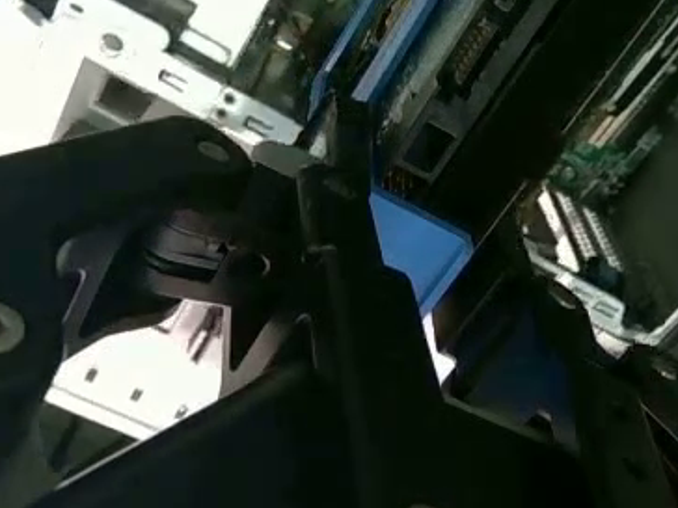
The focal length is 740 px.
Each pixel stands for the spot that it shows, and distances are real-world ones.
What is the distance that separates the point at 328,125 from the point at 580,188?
1.232 feet

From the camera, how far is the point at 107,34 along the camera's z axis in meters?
0.28

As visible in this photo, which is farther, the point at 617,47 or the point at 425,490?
the point at 617,47

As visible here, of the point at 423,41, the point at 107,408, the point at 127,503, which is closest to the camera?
the point at 127,503

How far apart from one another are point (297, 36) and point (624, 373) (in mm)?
313

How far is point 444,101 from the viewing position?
12.9cm

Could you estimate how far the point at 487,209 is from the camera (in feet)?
0.43

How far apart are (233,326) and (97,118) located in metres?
0.41

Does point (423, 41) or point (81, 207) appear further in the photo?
point (423, 41)

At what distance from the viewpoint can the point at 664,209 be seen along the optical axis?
414 millimetres

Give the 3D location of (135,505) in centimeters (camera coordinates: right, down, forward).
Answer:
(-1.7, 2.1, 6.3)

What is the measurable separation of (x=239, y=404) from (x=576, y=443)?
0.04 metres

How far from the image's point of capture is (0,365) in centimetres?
6.6

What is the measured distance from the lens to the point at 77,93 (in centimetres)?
47.5

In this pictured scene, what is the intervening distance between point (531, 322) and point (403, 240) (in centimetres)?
2.5

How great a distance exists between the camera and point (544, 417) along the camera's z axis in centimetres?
10.2

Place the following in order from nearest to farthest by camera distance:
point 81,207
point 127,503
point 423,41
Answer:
point 127,503 → point 81,207 → point 423,41

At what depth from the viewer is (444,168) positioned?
0.13 meters

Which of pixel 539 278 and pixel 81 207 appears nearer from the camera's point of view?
pixel 81 207

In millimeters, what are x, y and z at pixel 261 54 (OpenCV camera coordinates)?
(-36, -93, 340)

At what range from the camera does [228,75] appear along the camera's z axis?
30.0 cm

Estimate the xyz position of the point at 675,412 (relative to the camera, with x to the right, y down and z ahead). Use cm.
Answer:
(5.0, 2.3, 10.9)

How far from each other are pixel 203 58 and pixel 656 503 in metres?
0.26
